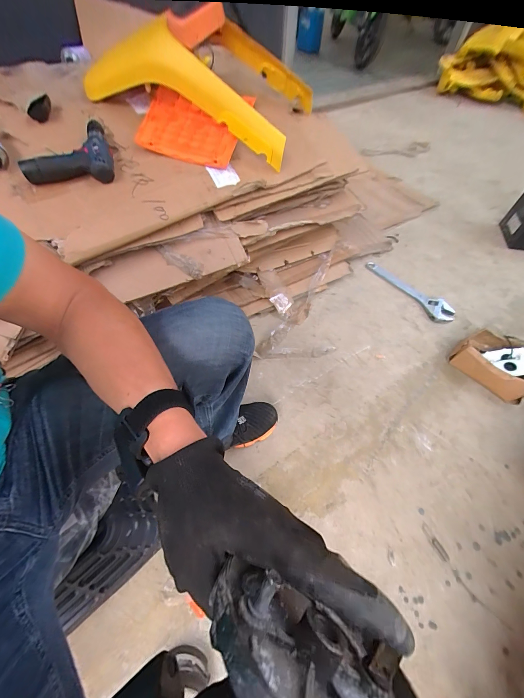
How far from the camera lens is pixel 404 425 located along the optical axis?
0.753 meters

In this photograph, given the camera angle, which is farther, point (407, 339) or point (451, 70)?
point (451, 70)

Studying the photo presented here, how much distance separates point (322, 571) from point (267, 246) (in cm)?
82.2

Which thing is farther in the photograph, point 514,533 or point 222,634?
point 514,533

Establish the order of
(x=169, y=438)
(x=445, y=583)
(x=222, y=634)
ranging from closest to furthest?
(x=222, y=634) → (x=169, y=438) → (x=445, y=583)

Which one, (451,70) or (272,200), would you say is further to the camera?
(451,70)

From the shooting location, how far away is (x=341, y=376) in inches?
32.76

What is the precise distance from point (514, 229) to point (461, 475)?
1039 millimetres

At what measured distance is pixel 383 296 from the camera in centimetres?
99.6

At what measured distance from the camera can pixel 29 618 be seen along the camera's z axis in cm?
30.5

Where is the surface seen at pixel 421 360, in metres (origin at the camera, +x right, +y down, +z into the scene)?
(0.489, 0.036, 0.864)

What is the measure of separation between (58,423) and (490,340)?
3.520ft

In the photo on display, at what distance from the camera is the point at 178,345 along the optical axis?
0.316m

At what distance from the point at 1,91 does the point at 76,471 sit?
1.181 meters

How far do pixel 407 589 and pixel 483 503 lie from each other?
0.889ft

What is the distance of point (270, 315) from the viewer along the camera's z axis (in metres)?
0.937

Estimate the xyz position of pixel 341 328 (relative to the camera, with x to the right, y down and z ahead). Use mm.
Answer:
(262, -67, 923)

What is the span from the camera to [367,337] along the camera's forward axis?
90.1cm

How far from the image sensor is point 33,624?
30.3cm

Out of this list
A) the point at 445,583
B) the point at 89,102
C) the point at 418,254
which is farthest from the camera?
the point at 418,254

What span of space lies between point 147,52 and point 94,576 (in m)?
1.164

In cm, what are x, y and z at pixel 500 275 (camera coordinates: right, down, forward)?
(91.8, -28.5, 108.5)

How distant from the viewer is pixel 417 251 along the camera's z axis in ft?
3.597
